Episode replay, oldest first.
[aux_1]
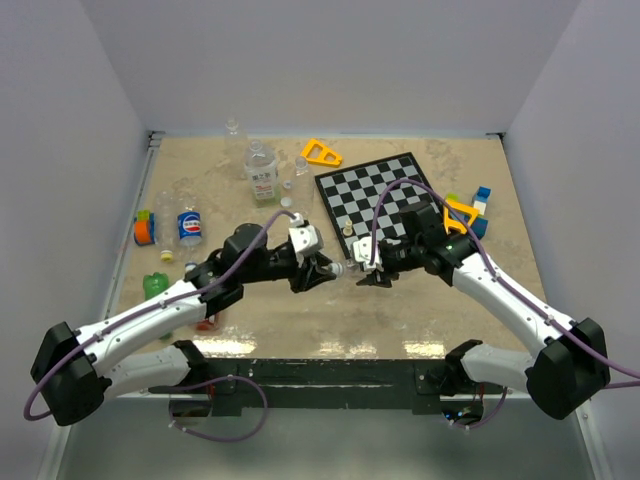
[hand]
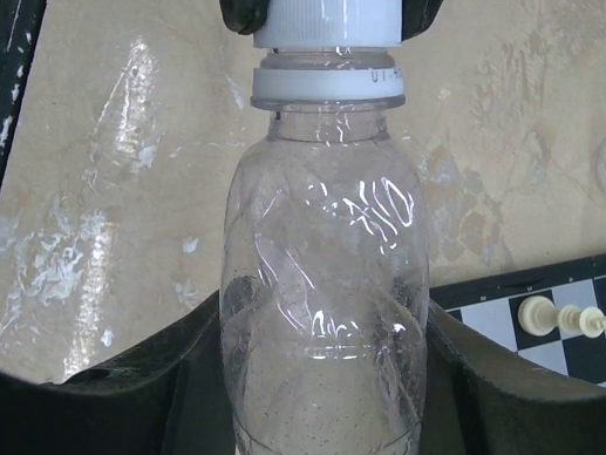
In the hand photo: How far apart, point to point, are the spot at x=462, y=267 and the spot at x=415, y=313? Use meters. Approximately 0.239 meters.
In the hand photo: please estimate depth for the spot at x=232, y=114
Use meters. It's roughly 0.297 meters from the lens.
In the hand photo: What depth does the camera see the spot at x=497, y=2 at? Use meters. 0.346 meters, roughly.
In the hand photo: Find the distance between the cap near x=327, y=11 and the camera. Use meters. The depth is 0.080 meters.
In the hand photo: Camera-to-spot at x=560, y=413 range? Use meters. I'd say 0.041 meters.
